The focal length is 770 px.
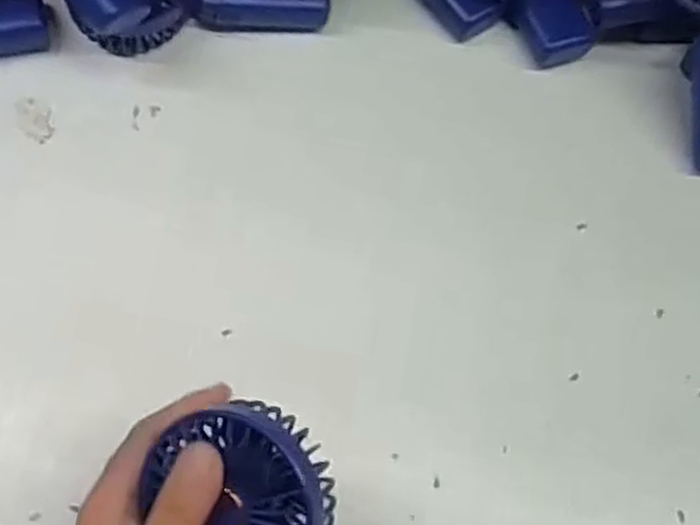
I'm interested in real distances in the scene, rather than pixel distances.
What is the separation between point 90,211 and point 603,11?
38.3 cm

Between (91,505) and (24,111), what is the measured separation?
11.32 inches

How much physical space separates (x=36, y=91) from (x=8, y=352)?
0.613 feet

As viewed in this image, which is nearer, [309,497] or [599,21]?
[309,497]

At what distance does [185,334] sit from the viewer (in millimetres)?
460

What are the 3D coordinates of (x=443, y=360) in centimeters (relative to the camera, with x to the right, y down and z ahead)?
(5.6, 6.0, 47.6)

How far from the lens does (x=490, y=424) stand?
1.524ft

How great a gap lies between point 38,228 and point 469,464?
0.985 feet

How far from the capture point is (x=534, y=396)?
1.571ft

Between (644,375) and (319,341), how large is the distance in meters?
0.202

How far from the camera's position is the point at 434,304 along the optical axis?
1.621 feet

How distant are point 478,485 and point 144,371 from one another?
20.4cm

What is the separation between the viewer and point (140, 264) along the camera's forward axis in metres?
0.478

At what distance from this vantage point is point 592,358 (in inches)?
19.39

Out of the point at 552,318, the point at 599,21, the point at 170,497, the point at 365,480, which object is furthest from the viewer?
the point at 599,21

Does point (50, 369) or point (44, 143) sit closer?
point (50, 369)

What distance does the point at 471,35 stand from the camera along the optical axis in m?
0.569

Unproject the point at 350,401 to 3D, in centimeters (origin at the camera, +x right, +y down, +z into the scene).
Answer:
(-0.1, 8.2, 45.7)

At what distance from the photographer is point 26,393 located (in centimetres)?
43.3

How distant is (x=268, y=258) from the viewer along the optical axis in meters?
0.495

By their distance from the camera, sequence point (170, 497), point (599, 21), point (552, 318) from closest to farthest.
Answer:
point (170, 497) → point (552, 318) → point (599, 21)

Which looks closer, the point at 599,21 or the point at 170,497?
the point at 170,497

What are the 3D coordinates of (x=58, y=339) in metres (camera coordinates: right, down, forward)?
(-0.174, 0.046, 0.448)
